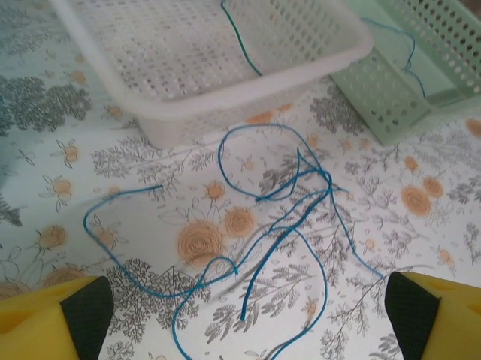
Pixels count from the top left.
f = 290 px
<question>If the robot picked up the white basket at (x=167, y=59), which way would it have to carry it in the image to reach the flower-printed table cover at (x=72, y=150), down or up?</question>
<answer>down</answer>
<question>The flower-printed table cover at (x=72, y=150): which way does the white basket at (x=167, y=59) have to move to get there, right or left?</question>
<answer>left</answer>
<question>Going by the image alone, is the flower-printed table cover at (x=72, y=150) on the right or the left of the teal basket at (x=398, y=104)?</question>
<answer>left</answer>
